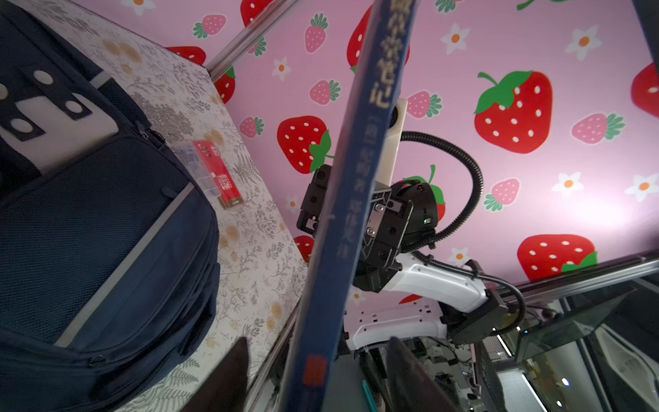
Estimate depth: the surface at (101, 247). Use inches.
Roughly 9.2 inches from the viewpoint.

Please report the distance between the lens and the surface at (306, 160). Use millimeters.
Its depth is about 767 millimeters.

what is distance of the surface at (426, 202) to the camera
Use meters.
Approximately 0.284 meters.

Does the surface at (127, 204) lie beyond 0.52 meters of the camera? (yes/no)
No.

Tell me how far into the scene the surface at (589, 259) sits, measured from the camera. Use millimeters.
Maybe 643 millimeters.

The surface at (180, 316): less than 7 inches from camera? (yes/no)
No.

